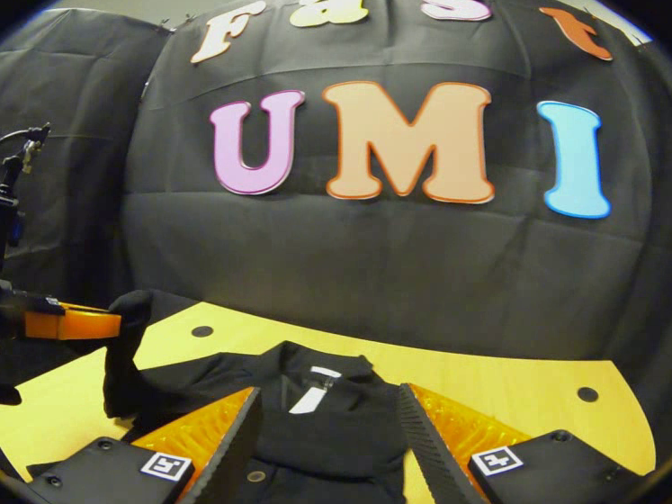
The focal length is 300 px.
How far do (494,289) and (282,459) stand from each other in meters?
0.522

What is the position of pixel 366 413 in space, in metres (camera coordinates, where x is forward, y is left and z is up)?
(0.364, -0.047, -0.258)

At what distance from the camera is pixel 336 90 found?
0.589 metres

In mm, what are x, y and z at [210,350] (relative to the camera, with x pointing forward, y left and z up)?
(549, 264, -227)

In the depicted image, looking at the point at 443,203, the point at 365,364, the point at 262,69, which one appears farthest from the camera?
the point at 262,69

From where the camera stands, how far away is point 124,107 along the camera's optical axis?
0.794m

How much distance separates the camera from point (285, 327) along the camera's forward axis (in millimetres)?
692

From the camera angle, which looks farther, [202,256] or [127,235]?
[127,235]

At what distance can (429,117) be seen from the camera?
53.6 cm

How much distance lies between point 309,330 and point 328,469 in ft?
1.419

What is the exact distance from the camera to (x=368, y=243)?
0.640 m

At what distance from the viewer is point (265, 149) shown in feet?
2.298

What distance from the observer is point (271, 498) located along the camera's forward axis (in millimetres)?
200

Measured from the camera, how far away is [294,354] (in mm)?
540

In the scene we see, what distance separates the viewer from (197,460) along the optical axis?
6.3 centimetres

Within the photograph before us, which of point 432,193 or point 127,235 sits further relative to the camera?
point 127,235

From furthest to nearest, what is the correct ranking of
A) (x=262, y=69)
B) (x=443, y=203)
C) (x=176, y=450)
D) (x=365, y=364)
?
(x=262, y=69) > (x=443, y=203) > (x=365, y=364) > (x=176, y=450)

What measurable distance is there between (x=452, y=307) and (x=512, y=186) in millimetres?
313

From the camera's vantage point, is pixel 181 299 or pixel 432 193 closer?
pixel 432 193

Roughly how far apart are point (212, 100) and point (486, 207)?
81.0 centimetres

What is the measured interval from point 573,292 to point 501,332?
0.644ft

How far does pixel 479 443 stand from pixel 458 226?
543 mm

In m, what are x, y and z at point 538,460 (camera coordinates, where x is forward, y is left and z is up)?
(0.049, -0.062, -0.066)
